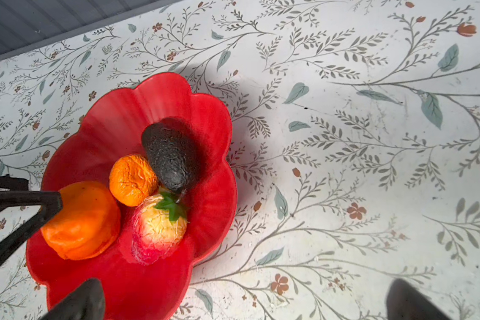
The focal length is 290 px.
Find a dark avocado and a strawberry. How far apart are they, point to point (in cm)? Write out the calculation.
Dark avocado: pixel (172, 151), depth ≈ 29.2 cm
Strawberry: pixel (160, 216), depth ≈ 26.7 cm
Offset in the image plane ≈ 5.5 cm
Depth offset = 29.2 - 26.7 = 2.5 cm
Total distance = √(offset in the image plane² + depth offset²) = √(5.5² + 2.5²) = 6.0 cm
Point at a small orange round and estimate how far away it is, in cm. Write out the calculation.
Position in the image: (81, 231)
Edges: (63, 188), (98, 254)
Span in the image = √((98 - 63)² + (254 - 188)²) = 75 px
Real span ≈ 7.2 cm
Depth = focal length · real span / span in the image = 290 · 7.2 / 75 = 27.8 cm
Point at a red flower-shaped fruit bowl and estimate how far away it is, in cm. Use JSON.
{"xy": [143, 291], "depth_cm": 27.0}
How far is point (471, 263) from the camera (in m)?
0.21
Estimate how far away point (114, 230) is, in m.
0.30
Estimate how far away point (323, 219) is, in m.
0.26
